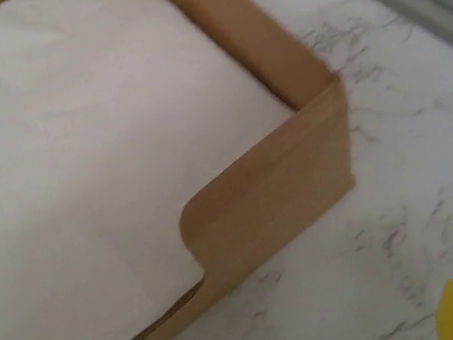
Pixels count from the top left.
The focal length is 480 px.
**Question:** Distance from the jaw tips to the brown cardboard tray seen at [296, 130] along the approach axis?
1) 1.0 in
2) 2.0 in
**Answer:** 2

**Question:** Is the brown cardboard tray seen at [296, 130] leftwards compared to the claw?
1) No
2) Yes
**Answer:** 1

